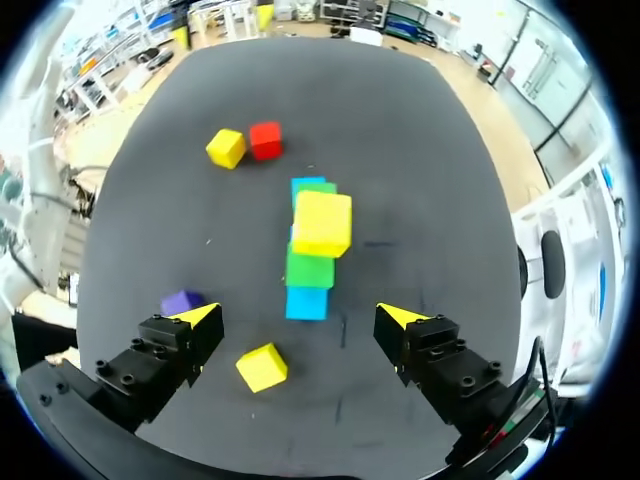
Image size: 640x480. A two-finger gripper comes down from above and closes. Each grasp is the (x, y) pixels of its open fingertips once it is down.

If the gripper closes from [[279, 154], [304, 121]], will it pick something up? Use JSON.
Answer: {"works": false, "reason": "finger_hits_object"}

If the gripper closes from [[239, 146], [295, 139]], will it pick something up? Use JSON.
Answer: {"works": false, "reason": "blocked"}

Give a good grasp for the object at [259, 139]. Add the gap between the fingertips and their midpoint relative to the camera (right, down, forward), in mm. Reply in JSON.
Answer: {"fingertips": [[251, 165], [280, 129]], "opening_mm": 63, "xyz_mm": [-46, -101, 228]}

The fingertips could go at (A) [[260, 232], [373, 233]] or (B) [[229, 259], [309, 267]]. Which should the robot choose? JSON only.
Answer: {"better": "A", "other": "finger_hits_object"}

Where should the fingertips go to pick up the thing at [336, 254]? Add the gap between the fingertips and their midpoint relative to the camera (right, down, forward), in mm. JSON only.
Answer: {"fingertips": [[276, 246], [357, 249]], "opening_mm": 53, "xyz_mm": [7, 10, 137]}

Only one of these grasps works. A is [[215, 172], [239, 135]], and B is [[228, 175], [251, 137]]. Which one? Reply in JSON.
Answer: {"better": "A", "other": "blocked"}

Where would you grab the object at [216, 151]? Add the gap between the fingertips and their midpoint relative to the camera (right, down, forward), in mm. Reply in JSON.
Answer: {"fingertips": [[207, 158], [243, 161]], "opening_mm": 48, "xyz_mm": [-94, -84, 221]}

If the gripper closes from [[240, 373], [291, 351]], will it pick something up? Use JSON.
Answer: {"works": true}

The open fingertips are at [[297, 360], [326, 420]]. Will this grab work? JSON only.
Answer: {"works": false, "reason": "slips"}

